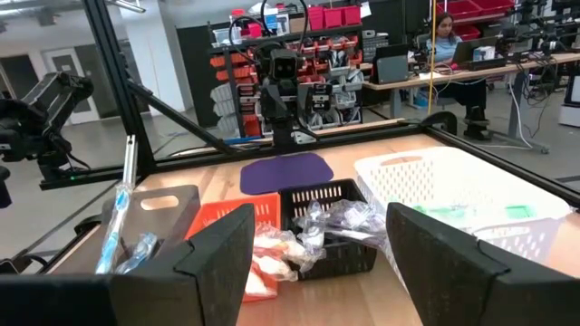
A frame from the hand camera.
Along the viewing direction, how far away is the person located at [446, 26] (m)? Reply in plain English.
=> The camera is separated from the person located at [446, 26] by 2.96 m.
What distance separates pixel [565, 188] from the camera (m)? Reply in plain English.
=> The scene depth at pixel [565, 188] is 0.40 m.
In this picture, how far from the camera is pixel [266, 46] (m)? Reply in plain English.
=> The range from the camera to pixel [266, 46] is 0.59 m.
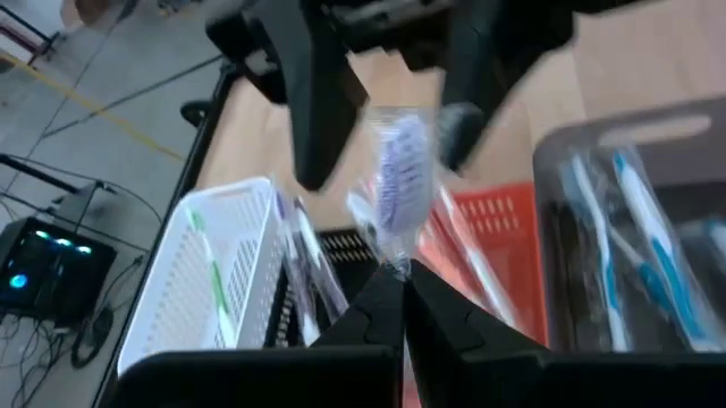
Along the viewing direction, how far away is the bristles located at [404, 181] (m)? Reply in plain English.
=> The camera is separated from the bristles located at [404, 181] by 0.10 m.
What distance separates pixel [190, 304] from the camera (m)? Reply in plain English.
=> The scene depth at pixel [190, 304] is 0.40 m.
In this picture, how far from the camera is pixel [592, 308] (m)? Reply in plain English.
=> The range from the camera to pixel [592, 308] is 0.24 m.
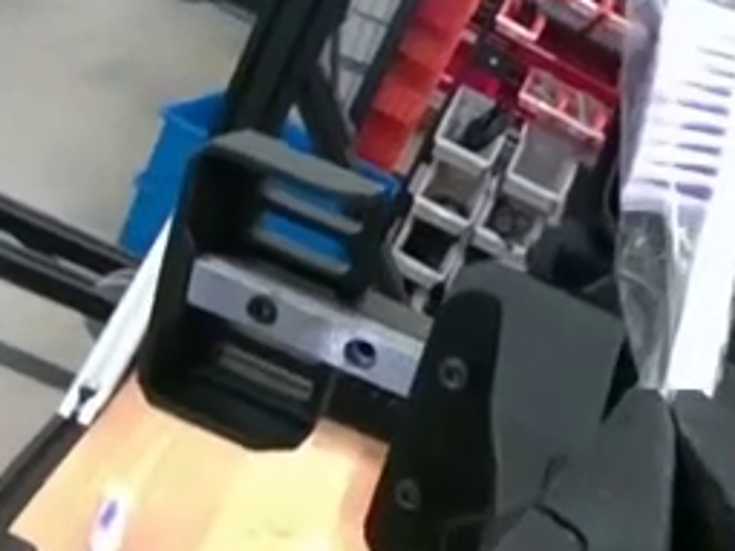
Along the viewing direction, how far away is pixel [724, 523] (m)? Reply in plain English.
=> The camera is separated from pixel [724, 523] by 0.07 m.
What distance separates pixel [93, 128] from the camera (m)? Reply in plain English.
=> The scene depth at pixel [93, 128] is 3.03 m.
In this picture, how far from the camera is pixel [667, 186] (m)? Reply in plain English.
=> The range from the camera to pixel [667, 186] is 0.11 m.
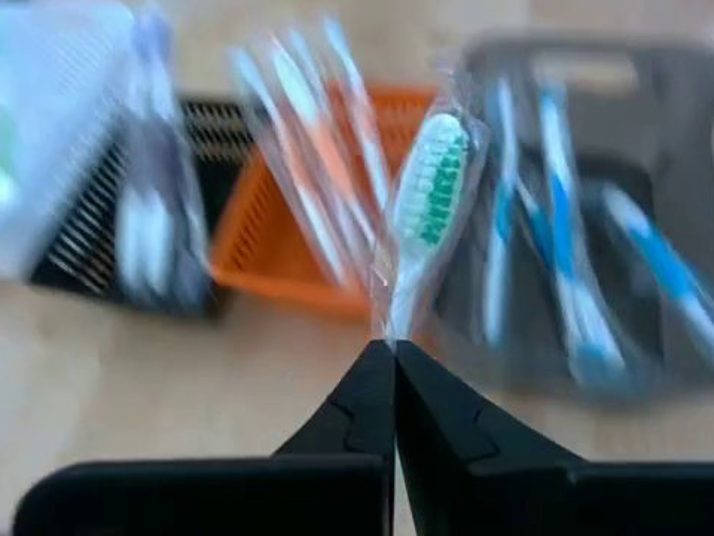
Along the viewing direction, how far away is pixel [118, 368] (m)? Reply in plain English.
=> The camera is separated from pixel [118, 368] by 0.28 m.
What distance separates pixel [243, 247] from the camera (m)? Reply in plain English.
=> The scene depth at pixel [243, 247] is 0.27 m.
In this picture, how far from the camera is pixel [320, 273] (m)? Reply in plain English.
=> The range from the camera to pixel [320, 273] is 0.30 m.
